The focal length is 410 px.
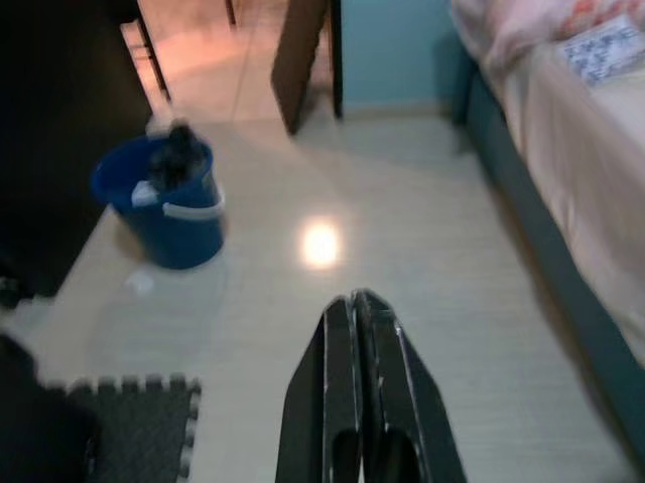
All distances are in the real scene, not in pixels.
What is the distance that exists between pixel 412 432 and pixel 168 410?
921 millimetres

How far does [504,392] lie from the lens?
0.836 m

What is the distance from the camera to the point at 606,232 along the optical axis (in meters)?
0.717

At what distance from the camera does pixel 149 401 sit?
869 mm

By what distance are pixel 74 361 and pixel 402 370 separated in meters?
1.074

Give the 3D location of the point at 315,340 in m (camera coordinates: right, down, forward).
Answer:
(-0.002, 0.022, 0.093)

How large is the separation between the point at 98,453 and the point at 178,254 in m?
0.460

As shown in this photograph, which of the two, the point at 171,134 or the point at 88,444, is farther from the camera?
the point at 171,134

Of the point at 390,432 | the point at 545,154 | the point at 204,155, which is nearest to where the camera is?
the point at 390,432

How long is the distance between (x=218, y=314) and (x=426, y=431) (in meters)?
0.989

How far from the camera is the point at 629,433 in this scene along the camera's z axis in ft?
2.613

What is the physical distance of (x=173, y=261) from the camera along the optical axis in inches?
42.01

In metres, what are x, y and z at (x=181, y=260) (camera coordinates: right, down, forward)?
(-0.374, 0.050, 1.068)

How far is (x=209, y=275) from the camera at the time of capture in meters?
1.086

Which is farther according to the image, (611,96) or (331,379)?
(611,96)

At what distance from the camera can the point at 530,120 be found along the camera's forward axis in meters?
0.895

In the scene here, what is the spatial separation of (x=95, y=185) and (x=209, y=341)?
0.437 metres

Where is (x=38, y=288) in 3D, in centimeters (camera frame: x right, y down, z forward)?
(-72.0, 11.9, 102.7)

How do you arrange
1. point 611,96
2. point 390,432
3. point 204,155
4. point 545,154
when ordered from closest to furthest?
point 390,432
point 611,96
point 545,154
point 204,155

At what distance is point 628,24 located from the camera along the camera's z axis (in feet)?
2.792

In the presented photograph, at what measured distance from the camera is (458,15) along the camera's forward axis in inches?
44.24

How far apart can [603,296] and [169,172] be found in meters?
0.987

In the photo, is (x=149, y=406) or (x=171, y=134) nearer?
(x=149, y=406)
